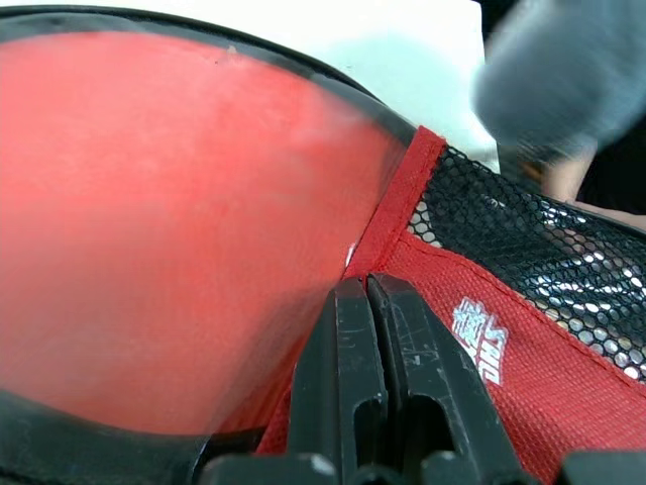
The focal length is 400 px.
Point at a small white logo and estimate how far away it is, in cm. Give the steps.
Position in the image: (476, 338)
Edge pixels: (460, 302), (501, 363)
Span in pixels = √((501 - 460)² + (363 - 302)²) = 73 px
True span ≈ 1.8 cm
Distance = focal length · true span / span in pixels = 400 · 1.8 / 73 = 9.9 cm
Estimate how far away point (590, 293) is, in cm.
11.6
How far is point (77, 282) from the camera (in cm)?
9.4
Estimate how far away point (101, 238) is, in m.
0.10
